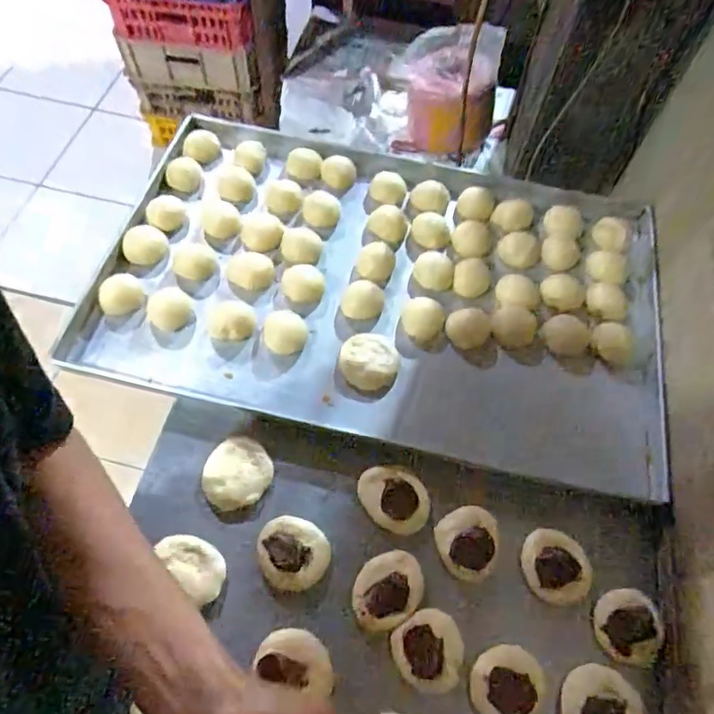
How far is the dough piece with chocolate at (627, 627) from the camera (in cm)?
54.1
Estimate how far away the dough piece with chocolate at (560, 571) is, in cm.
56.6
